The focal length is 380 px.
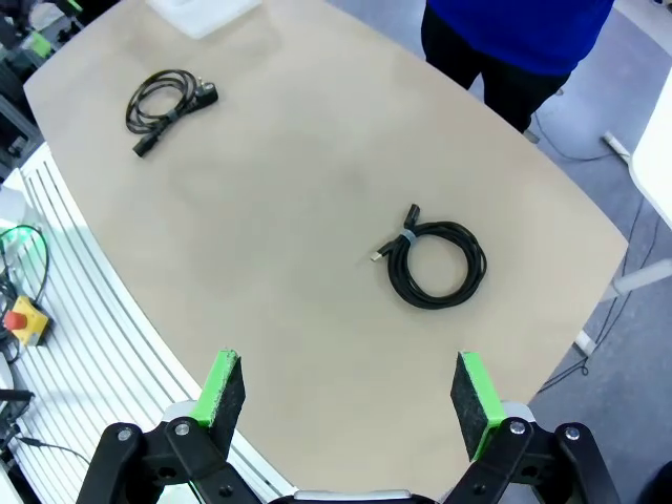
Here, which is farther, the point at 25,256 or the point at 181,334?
the point at 25,256

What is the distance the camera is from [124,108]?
1.914 ft

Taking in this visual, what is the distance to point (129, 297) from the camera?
0.640m

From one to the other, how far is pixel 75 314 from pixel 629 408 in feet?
6.596

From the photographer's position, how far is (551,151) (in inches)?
61.16

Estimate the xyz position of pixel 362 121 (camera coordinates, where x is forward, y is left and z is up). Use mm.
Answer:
(551, -42, 213)

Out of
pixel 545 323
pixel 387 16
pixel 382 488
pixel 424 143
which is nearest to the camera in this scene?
pixel 382 488

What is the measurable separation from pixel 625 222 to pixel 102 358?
2.083m

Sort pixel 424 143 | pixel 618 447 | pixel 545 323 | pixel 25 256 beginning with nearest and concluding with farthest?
1. pixel 545 323
2. pixel 424 143
3. pixel 25 256
4. pixel 618 447

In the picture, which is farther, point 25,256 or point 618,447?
point 618,447

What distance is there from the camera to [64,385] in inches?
23.47

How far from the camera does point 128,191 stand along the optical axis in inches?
21.03

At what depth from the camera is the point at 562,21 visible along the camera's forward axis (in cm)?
45.5

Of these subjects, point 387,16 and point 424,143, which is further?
point 387,16

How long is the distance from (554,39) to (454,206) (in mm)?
385

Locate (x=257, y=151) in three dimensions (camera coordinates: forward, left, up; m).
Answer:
(0.542, 0.115, 0.163)

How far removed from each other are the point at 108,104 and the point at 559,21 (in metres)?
0.819

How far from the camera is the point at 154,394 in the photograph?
59.2cm

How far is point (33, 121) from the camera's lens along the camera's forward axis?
1.422 meters

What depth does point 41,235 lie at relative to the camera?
0.676 m

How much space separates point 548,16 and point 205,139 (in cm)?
60.0

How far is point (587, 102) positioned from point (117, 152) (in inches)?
85.89

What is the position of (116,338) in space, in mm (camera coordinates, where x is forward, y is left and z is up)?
(621, 411, -145)
